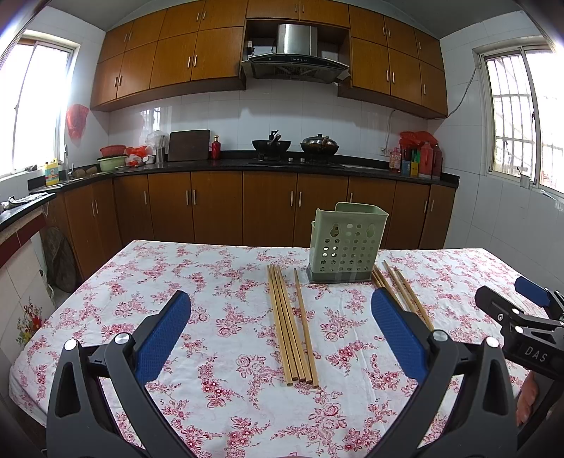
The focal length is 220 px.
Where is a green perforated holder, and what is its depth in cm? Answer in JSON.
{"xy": [347, 234], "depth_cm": 36.7}
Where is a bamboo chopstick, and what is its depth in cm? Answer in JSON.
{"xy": [284, 301], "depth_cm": 33.9}
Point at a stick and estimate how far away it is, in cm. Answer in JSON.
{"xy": [298, 288], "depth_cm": 37.5}
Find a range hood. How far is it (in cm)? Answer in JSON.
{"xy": [294, 59], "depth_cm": 128.9}
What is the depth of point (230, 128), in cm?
185.3
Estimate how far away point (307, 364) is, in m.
0.226
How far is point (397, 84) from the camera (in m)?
1.420
